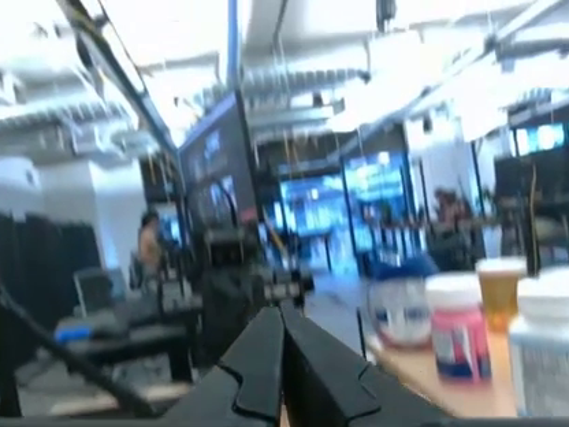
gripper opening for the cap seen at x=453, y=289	0.043 m
